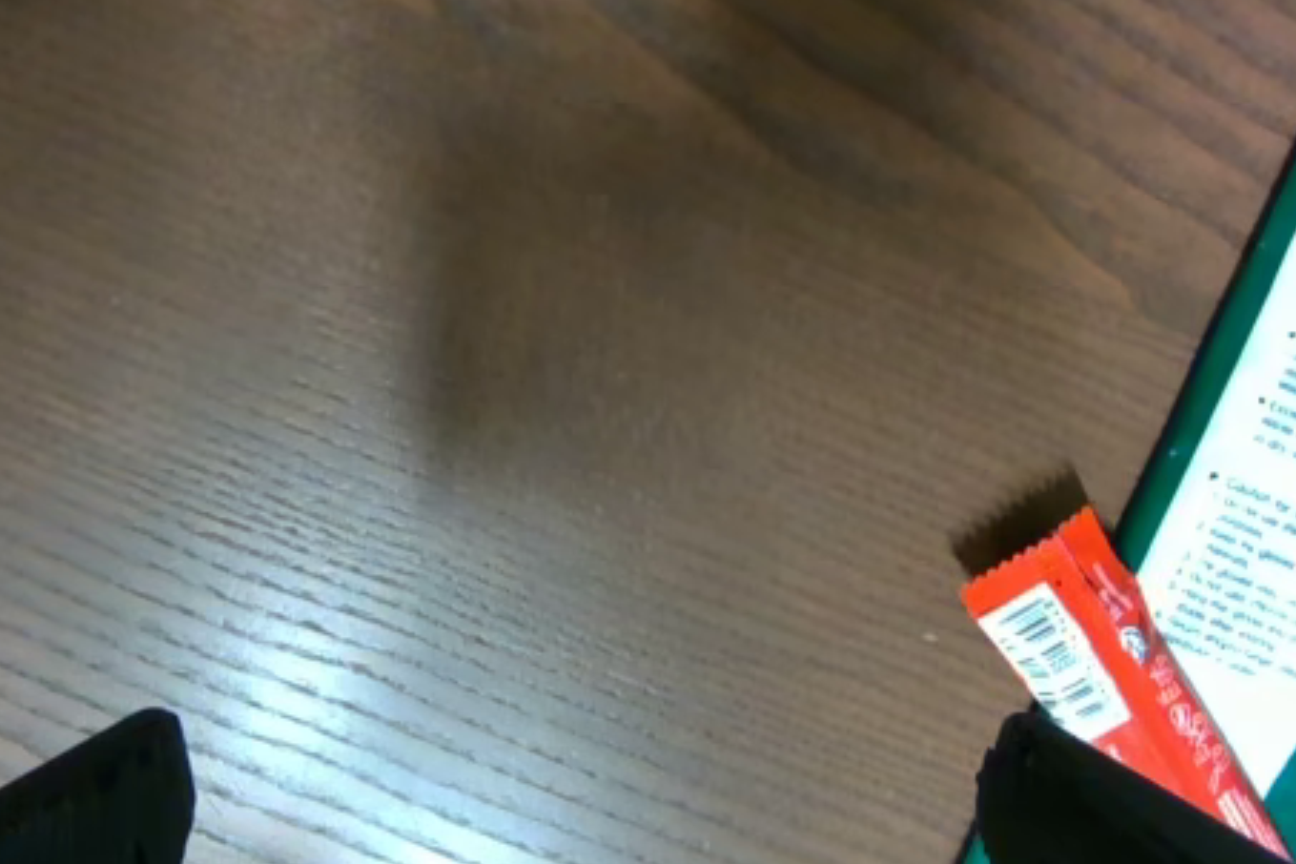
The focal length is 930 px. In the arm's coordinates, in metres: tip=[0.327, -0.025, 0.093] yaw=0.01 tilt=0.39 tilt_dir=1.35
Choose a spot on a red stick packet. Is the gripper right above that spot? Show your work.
Red stick packet: pixel (1059, 607)
Where the gripper would land: (532, 556)
Error right in the picture ~ 0.108 m
Error up in the picture ~ -0.008 m
Picture right, in the arm's axes = (cos(yaw), sin(yaw)) = (cos(0.01), sin(0.01)) = (1.000, 0.010)
Picture up, in the arm's axes = (-sin(yaw), cos(yaw)) = (-0.010, 1.000)
Move = error right * picture right + error up * picture up = 0.108 * (1.000, 0.010) + (-0.008) * (-0.010, 1.000) = (0.108, -0.007) m
Target = tip + move = (0.327, -0.025) + (0.108, -0.007) = (0.435, -0.032) m
Distance to move = sqrt(0.108**2 + (-0.007)**2) = 0.108 m
Lined up (within 0.02 m)? 0.108 >= 0.02, so no
